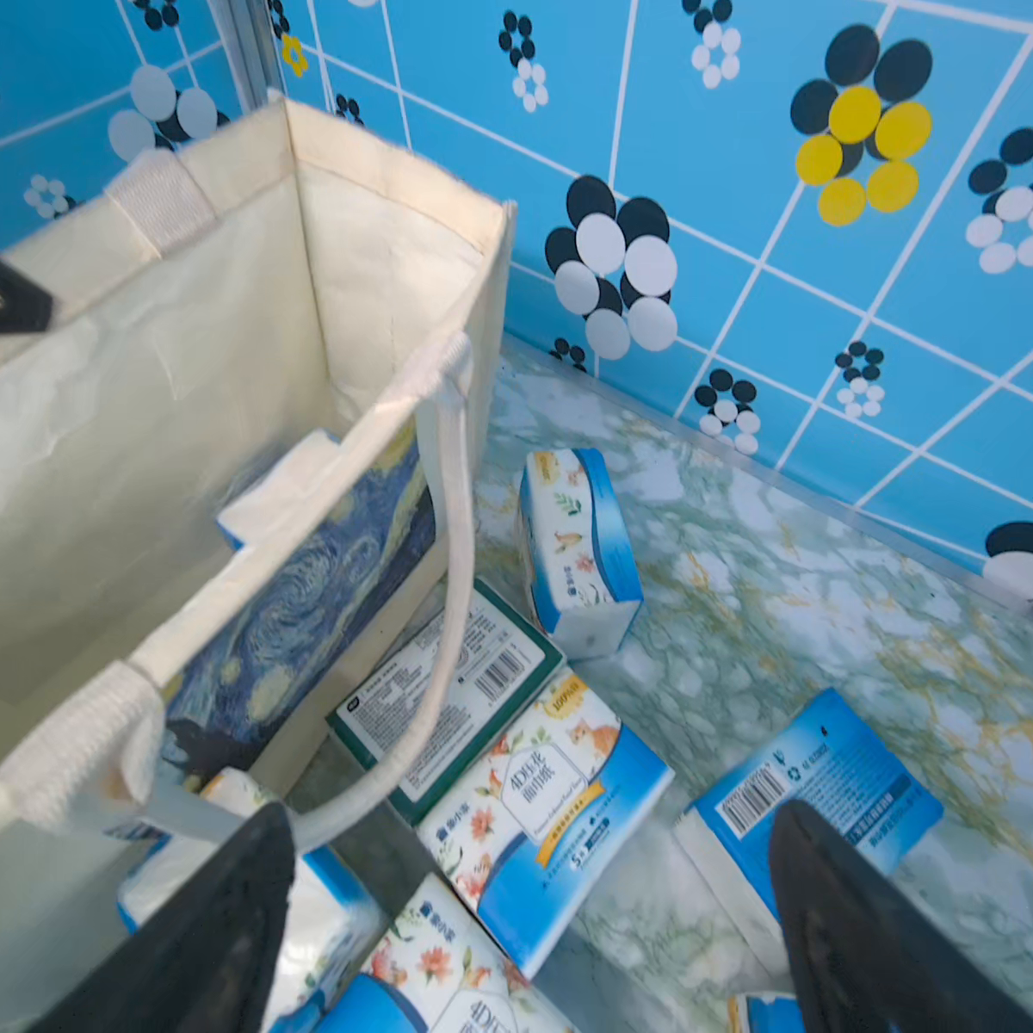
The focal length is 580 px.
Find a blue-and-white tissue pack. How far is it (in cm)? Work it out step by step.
Position in the image: (574, 535)
Edge pixels: (523, 563), (629, 541)
Span in the image = √((629 - 523)² + (563 - 541)²) = 108 px
Actual span ≈ 7.8 cm
Depth = focal length × actual span / span in the image = 580 × 7.8 / 108 = 41.9 cm
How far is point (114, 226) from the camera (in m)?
0.269
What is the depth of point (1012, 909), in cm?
39.3
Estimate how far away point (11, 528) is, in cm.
27.0
